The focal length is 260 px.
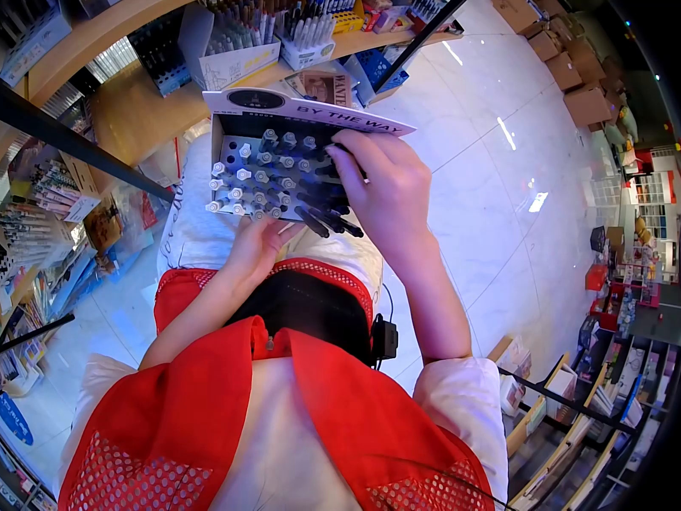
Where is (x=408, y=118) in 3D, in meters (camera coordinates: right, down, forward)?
(0.360, -0.669, 1.144)

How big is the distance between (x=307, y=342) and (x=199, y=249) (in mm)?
237

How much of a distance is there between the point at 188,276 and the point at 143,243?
55.3 centimetres

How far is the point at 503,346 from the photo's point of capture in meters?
1.34

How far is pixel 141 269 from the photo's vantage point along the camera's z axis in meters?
0.78

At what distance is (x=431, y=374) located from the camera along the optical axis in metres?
0.28

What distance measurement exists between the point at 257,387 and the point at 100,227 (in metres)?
0.92

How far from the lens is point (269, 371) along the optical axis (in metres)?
0.22

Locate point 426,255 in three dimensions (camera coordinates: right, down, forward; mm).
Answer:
(77, 0, 226)

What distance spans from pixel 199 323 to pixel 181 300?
4.25 inches

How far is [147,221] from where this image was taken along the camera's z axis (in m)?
0.70

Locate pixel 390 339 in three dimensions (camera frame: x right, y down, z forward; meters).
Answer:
(0.104, 0.168, 0.504)

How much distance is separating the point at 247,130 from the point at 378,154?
0.552 feet

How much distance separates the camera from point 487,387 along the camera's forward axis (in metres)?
0.24

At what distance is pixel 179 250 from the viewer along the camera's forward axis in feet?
1.18

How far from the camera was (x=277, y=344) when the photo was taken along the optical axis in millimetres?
257

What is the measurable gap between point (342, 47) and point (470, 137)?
3.663 ft

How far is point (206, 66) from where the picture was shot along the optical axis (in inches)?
12.28
